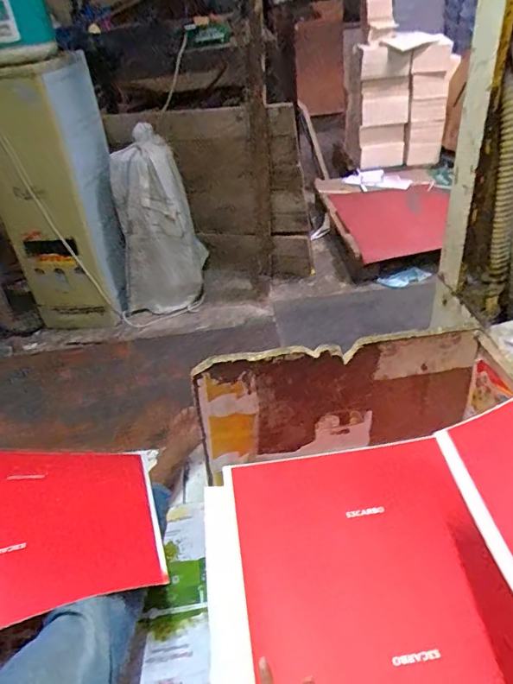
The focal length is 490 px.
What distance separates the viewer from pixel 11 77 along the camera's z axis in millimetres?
1284

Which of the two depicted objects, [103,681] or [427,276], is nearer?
[103,681]

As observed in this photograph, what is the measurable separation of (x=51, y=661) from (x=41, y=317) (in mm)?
1460

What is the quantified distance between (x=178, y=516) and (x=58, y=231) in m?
1.087

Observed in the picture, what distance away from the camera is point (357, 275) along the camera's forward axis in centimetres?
190.8

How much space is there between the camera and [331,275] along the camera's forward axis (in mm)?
1926

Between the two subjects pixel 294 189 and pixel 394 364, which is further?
pixel 294 189

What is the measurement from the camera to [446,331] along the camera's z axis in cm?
83.4

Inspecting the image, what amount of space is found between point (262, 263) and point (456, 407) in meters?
1.139

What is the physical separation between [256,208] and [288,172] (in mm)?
199

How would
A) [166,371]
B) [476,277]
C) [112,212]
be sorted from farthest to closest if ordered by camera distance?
1. [112,212]
2. [166,371]
3. [476,277]

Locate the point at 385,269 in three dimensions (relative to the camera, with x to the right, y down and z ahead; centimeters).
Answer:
(50.0, -28.2, 189.7)

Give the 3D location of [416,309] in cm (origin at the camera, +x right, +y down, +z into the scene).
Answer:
(58.6, -11.8, 179.3)

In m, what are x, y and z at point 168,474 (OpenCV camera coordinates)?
(-0.199, 0.301, 1.114)

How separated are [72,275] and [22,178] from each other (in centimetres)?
34.7

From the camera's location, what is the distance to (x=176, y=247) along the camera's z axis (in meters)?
1.699

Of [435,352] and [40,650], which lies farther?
[435,352]

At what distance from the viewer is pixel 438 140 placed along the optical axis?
235.8 centimetres

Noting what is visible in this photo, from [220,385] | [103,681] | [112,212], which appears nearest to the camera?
[103,681]

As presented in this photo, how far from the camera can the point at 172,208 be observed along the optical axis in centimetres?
161.2

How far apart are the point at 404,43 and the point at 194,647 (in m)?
2.430

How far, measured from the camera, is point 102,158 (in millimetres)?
1571

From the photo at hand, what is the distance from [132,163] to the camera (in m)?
1.535
